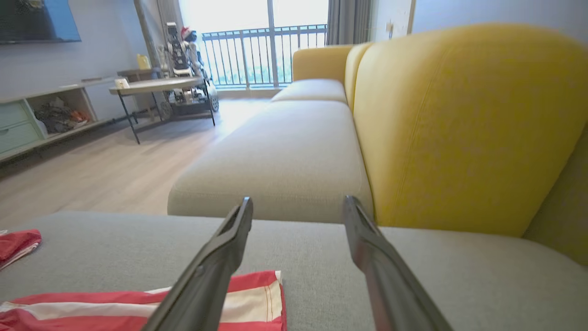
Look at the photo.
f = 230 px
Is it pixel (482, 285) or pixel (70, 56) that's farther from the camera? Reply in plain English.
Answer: pixel (70, 56)
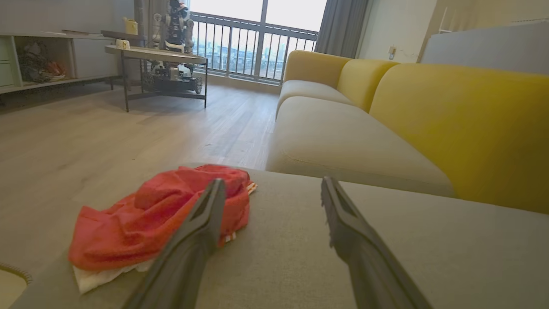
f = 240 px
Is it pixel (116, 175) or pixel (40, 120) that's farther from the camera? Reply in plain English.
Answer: pixel (40, 120)
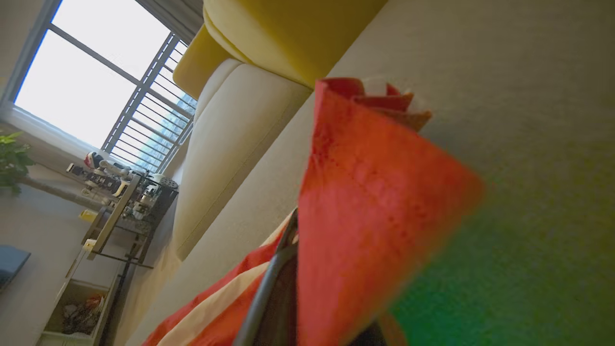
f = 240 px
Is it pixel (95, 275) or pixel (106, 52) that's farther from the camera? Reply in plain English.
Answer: pixel (106, 52)
